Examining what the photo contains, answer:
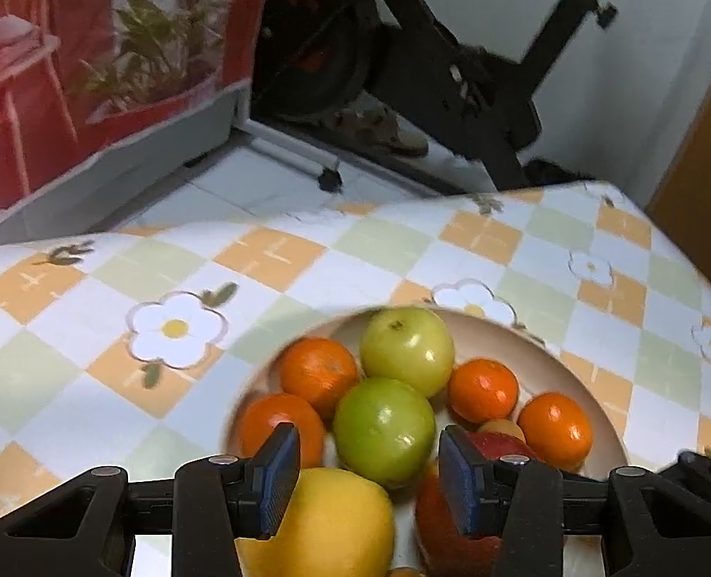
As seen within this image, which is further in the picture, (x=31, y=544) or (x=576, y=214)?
(x=576, y=214)

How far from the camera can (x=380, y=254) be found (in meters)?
0.365

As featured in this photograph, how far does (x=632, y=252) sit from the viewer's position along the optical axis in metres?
0.418

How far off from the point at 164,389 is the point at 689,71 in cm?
128.9

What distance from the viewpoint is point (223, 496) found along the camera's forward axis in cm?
8.9

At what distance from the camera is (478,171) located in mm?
1382

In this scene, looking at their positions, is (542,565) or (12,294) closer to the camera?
(542,565)

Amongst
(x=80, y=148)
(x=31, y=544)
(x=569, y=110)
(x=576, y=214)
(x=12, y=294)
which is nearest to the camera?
(x=31, y=544)

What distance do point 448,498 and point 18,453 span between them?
0.711ft

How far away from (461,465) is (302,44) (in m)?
1.208

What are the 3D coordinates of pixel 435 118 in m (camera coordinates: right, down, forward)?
(0.178, -0.386, 1.163)

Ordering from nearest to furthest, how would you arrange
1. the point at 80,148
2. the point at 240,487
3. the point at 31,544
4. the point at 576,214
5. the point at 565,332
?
1. the point at 31,544
2. the point at 240,487
3. the point at 565,332
4. the point at 576,214
5. the point at 80,148

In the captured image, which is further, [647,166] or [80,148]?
[647,166]

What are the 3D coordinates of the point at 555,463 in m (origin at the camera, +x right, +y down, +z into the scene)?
(0.097, 0.084, 0.238)

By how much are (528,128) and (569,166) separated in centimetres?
30.4

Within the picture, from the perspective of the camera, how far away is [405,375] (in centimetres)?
24.7

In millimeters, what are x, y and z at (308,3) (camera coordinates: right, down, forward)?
(-107, -641, 1084)

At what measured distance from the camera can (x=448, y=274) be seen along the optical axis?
359 millimetres

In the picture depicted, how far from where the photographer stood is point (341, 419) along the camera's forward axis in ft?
0.725

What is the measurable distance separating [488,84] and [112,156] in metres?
0.761

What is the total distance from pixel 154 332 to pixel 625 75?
1236 mm

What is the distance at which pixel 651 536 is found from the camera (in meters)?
0.065

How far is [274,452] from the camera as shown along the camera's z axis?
0.118 meters
